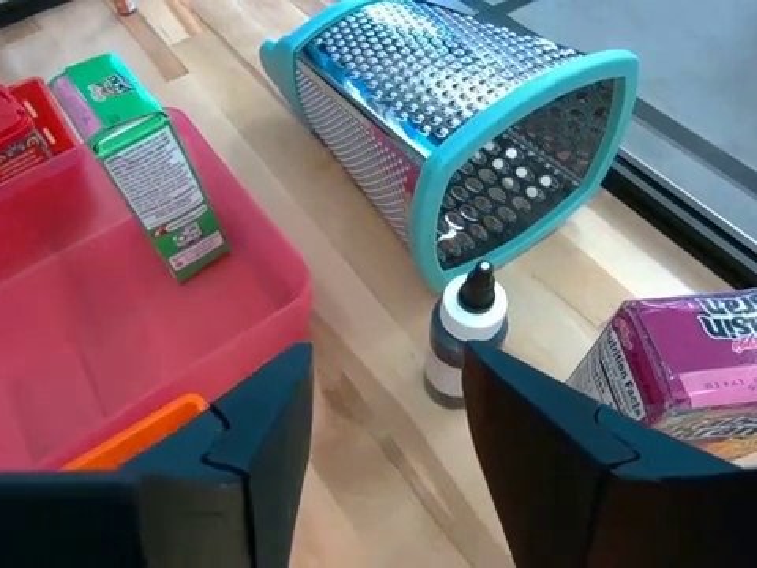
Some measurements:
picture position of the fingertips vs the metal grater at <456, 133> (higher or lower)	Lower
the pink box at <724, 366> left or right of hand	Right
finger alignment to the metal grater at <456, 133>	Right: 3.9 cm / up: 3.6 cm
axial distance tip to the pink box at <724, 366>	4.9 cm
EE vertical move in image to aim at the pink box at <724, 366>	Down
